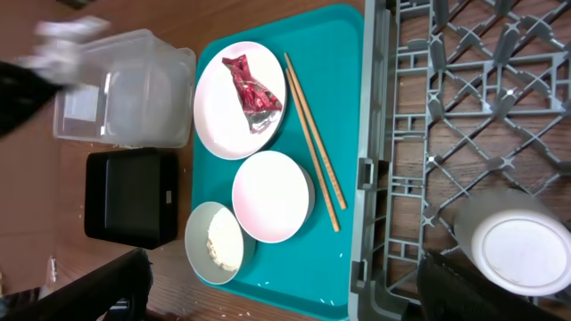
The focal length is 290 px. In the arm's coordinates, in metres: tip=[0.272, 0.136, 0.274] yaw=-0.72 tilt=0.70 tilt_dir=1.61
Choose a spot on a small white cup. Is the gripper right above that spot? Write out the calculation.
Small white cup: at (516, 251)
Where the gripper would land: (404, 202)
Offset right in the picture: about 0.084 m
Offset up in the picture: about -0.019 m
Picture right, in the arm's axes = (cos(yaw), sin(yaw)) = (cos(-0.72), sin(-0.72)) = (0.752, -0.659)
Picture up, in the arm's axes = (-sin(yaw), cos(yaw)) = (0.659, 0.752)
Move = offset right * picture right + offset up * picture up = 0.084 * (0.752, -0.659) + (-0.019) * (0.659, 0.752) = (0.051, -0.070) m
Goal = tip + move = (0.272, 0.136) + (0.051, -0.070) = (0.323, 0.066) m
Distance to move = sqrt(0.051^2 + (-0.070)^2) = 0.087 m
Lined up (within 0.02 m)? 0.087 >= 0.02, so no
